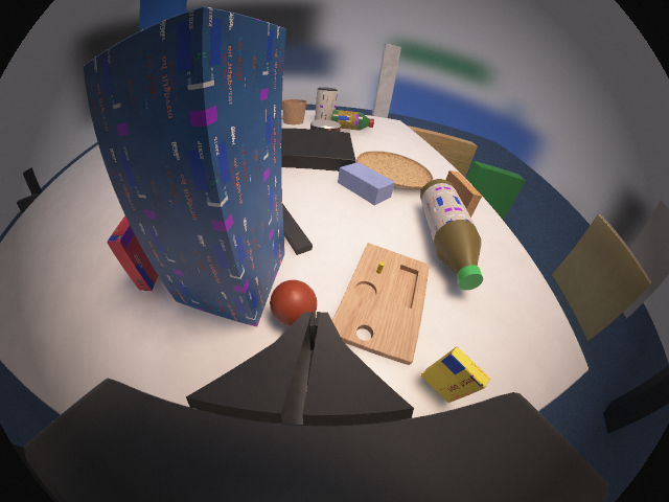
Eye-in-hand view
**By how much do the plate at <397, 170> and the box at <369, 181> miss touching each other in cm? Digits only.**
0.6

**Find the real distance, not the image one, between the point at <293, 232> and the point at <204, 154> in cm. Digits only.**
20.1

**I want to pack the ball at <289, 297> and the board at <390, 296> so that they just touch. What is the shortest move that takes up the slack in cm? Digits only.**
1.7

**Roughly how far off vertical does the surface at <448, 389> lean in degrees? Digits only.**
0

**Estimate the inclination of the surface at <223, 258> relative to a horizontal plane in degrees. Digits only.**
90

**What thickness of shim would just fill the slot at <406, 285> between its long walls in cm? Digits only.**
2.3

